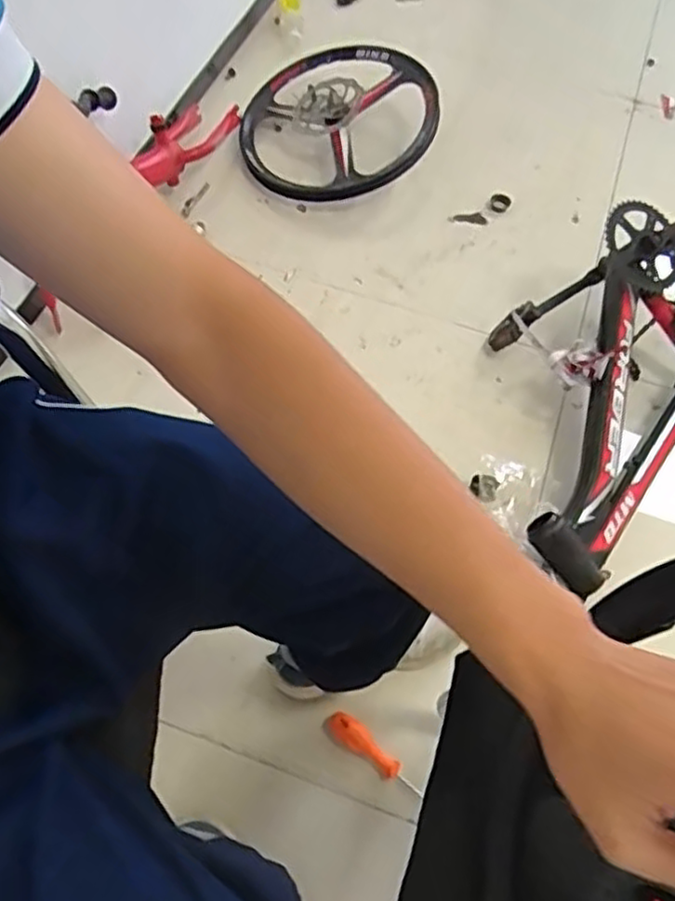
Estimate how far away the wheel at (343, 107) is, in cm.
144.9
